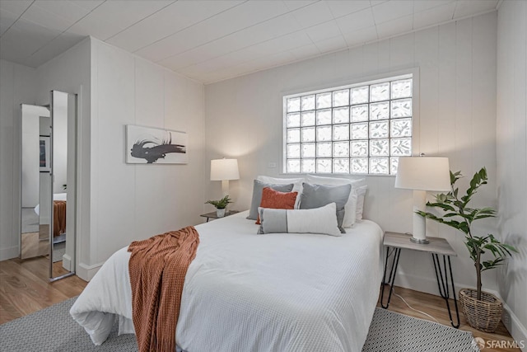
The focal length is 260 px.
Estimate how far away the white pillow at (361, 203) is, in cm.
269.7
